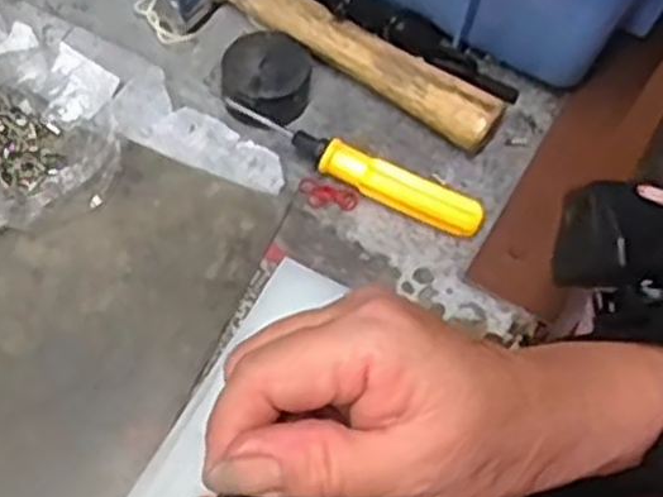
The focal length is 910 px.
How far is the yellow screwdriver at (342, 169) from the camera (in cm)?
38.4
